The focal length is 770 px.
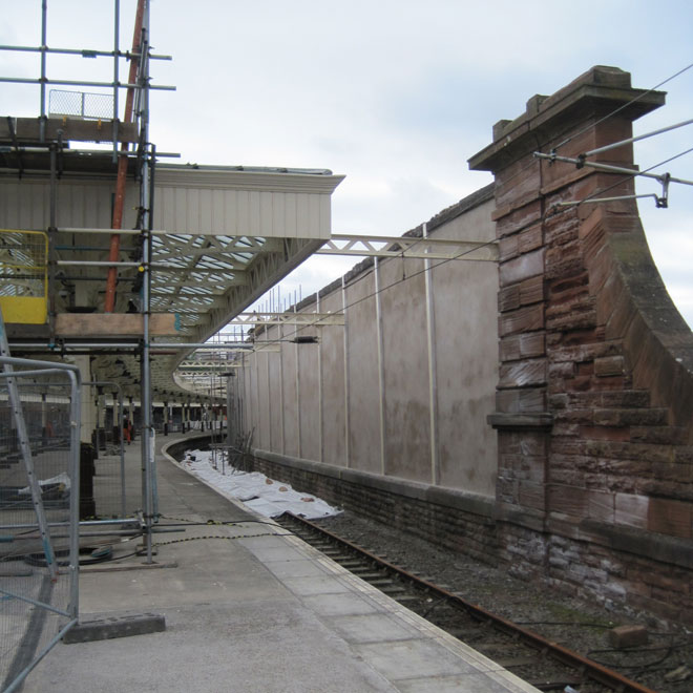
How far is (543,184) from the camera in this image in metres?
9.84

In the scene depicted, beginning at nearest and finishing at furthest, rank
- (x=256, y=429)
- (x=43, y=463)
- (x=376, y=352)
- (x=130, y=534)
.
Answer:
(x=43, y=463) → (x=130, y=534) → (x=376, y=352) → (x=256, y=429)

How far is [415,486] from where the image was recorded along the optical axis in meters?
14.4

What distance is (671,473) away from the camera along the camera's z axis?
7.60 m

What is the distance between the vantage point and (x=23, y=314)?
9320 mm

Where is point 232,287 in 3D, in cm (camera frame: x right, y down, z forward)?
(-235, -122, 1595)

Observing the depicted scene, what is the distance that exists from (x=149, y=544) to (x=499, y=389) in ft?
16.6

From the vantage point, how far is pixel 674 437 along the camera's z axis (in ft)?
24.9

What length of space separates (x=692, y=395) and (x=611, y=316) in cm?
152

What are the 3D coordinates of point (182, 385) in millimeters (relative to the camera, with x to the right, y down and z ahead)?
(-10177, 2439, 47906)

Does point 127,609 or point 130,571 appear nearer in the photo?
point 127,609

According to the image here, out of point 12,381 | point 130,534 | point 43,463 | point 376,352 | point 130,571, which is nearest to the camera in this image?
point 12,381

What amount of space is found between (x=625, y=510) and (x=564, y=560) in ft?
4.59

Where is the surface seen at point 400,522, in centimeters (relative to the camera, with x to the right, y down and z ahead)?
(105, 343, 1507)

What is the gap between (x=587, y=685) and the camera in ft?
21.0

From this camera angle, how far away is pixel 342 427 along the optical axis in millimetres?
20031

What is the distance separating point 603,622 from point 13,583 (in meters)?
5.92

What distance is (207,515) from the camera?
47.7 ft

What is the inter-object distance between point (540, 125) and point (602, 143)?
994mm

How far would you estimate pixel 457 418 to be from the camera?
1305 centimetres

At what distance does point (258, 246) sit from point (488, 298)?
3.63 m

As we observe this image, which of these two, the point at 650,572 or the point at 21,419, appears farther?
the point at 650,572

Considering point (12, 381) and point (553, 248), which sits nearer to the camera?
point (12, 381)
